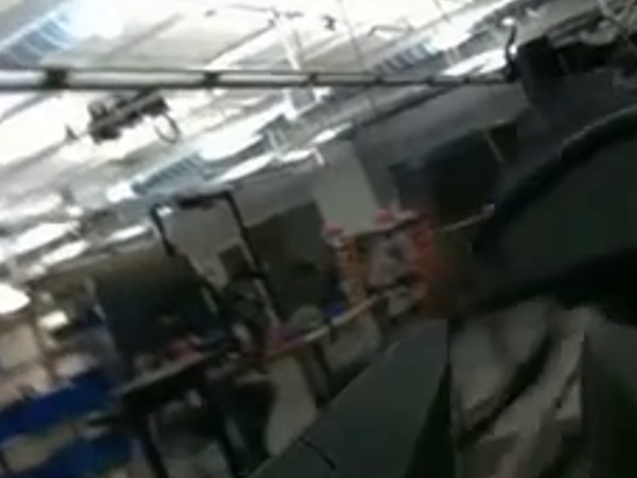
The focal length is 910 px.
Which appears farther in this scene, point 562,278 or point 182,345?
point 182,345

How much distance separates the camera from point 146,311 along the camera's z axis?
438.5 centimetres

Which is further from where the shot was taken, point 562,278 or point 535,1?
point 535,1

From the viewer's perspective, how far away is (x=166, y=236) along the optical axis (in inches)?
201.59

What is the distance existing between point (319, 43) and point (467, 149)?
3.437 feet

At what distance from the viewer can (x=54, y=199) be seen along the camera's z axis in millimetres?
5111

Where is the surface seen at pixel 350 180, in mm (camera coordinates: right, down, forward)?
(196, -338, 5206)

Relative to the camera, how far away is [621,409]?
8.8 cm

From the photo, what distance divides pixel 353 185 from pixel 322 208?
0.715ft

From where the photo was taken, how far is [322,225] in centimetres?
513.9

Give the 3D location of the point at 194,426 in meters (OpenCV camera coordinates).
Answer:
(-0.571, 0.881, 4.422)

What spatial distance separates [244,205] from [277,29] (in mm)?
1011

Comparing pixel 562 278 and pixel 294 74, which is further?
pixel 294 74

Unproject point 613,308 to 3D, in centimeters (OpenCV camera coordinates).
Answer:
(8.8, 2.1, 26.3)

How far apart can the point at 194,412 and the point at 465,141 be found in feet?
6.97

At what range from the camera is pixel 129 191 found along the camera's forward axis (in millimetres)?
5189

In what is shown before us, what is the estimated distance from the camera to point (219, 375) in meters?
4.46

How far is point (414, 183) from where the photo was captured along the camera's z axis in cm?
517.3

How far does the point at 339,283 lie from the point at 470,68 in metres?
1.45

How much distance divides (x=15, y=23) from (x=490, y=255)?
4052mm

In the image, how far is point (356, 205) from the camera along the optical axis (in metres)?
5.18
